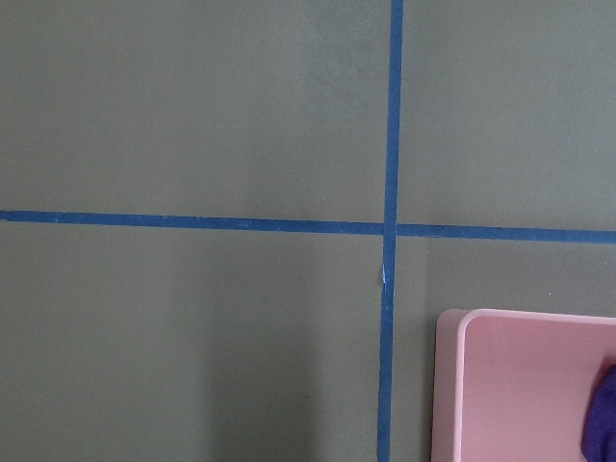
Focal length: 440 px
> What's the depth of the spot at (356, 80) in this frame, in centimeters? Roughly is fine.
38cm.
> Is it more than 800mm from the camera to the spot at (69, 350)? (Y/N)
N.
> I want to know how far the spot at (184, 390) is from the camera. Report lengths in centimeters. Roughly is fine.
37cm.
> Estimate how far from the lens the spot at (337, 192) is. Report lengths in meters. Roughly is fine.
0.37m.
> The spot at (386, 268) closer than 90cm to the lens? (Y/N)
Y.
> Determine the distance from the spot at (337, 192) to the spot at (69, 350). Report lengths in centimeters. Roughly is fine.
27cm.
